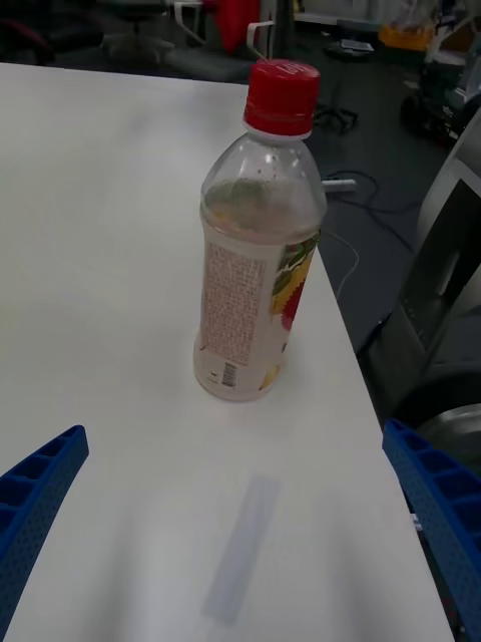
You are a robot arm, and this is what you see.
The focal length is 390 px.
[request] distance from camera to the pale strip, in cm?
[reply] Looks like 22.6 cm.
[request] How wide is the pale strip, for grasping purposes, in cm?
[reply] I'd estimate 1.8 cm.
